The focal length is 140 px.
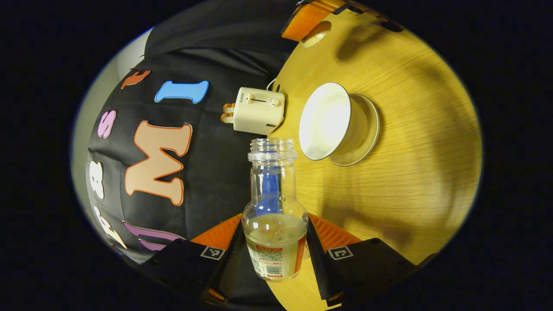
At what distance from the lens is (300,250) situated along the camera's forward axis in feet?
0.327

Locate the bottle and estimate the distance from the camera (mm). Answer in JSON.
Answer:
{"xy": [274, 207], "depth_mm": 101}

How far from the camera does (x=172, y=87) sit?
0.399 meters

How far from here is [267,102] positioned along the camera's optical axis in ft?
1.236

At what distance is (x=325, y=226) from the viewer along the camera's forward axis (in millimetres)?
104

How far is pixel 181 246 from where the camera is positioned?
0.059 metres

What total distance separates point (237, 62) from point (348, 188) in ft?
2.111

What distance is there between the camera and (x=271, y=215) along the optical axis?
0.098 metres

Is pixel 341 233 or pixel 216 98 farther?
pixel 216 98

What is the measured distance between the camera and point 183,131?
418 millimetres

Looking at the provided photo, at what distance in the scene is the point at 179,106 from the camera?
0.417 meters

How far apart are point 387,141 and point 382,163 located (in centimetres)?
2.6

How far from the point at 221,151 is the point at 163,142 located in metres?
0.242

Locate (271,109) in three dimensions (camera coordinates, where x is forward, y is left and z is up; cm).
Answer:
(38.5, 1.6, 16.3)

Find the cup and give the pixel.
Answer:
[325, 122]

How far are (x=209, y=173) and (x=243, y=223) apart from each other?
1.330 feet

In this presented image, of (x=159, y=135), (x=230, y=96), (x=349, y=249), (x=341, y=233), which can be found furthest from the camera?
(x=230, y=96)

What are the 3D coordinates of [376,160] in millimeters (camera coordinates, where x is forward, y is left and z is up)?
(124, -110, -3)

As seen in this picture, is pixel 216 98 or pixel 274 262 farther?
pixel 216 98
